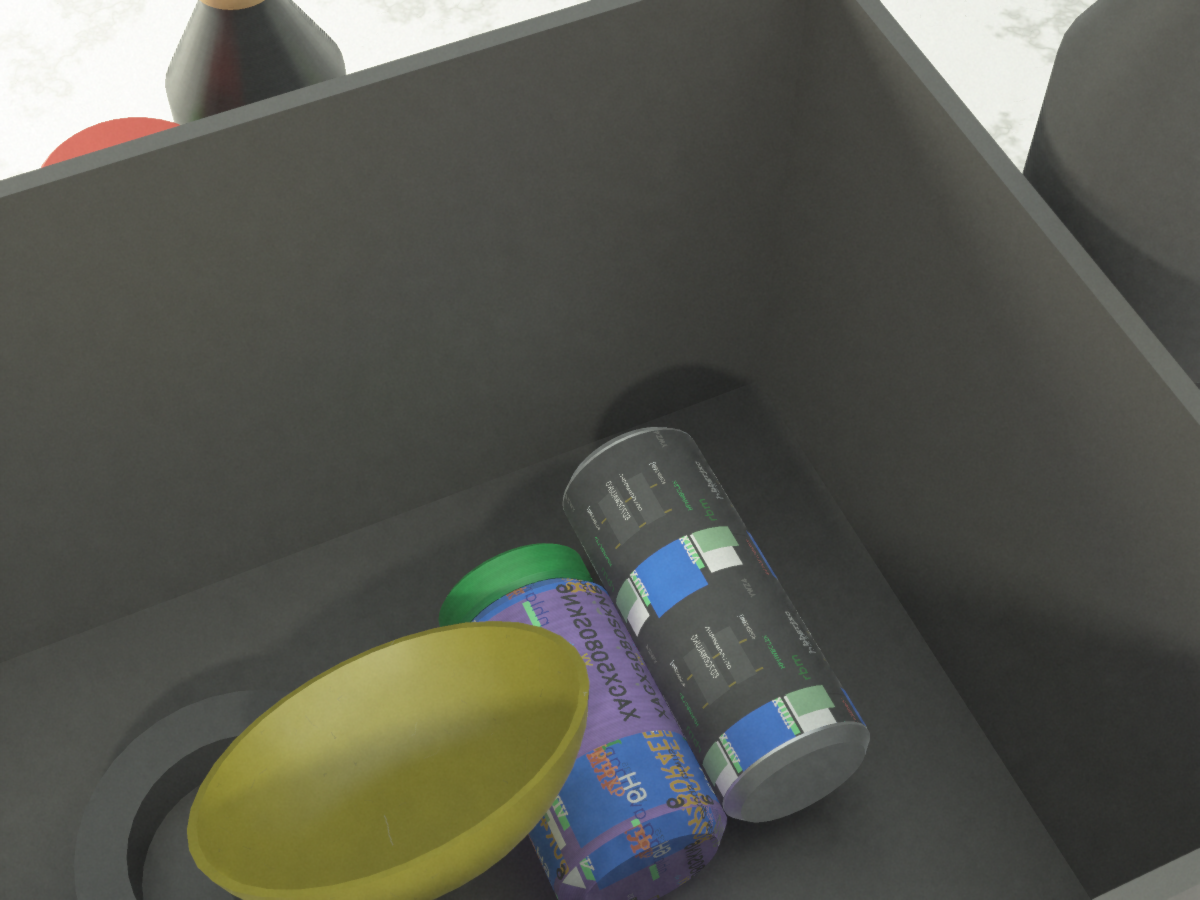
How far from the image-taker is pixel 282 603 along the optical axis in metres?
0.649

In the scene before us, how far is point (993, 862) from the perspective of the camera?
23.30 inches

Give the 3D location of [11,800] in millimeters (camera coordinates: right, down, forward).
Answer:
(-203, 121, 603)

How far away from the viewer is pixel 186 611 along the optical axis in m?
0.646

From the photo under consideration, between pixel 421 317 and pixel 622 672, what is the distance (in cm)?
13.6

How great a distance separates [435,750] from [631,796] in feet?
0.213

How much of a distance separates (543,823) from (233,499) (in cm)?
16.4

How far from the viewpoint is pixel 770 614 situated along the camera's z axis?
0.567 meters

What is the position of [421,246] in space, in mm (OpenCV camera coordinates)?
(-57, -65, 559)

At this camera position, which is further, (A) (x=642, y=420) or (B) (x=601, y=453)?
(A) (x=642, y=420)

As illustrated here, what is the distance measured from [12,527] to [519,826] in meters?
0.216

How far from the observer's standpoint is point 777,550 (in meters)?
0.663

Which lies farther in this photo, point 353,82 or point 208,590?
point 208,590

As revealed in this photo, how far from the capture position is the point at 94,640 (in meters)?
0.639

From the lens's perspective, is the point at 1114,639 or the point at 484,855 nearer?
the point at 484,855

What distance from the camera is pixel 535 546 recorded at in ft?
1.961

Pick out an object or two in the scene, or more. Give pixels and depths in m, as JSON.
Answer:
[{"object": "can", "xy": [714, 626], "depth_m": 0.563}, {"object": "bowl", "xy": [396, 768], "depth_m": 0.555}]

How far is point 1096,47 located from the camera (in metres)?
0.468
